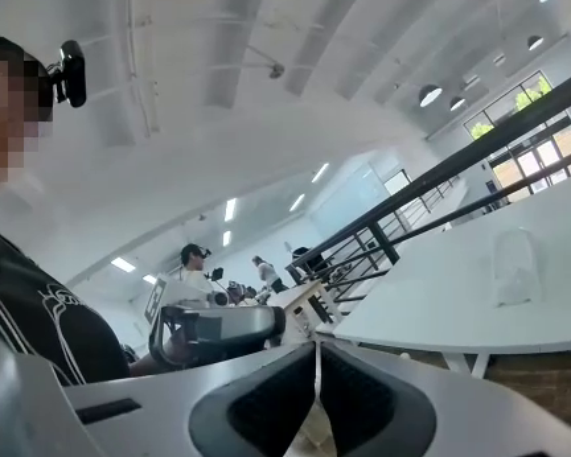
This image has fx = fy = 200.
Operator: Could you estimate how far the spot at (308, 210) is from the camera?
Robot: 6.01 metres
Operator: From where this photo was taken, how far away is the spot at (414, 103)?
Robot: 4.35 metres
Operator: Report the depth value at the spot at (460, 341).
Robot: 0.19 metres
Operator: How much extra distance from the camera does the spot at (411, 93) have compared with the spot at (361, 365)?
Robot: 3.86 metres
Operator: nearer the camera? the spot at (200, 108) or the spot at (296, 119)
Robot: The spot at (200, 108)
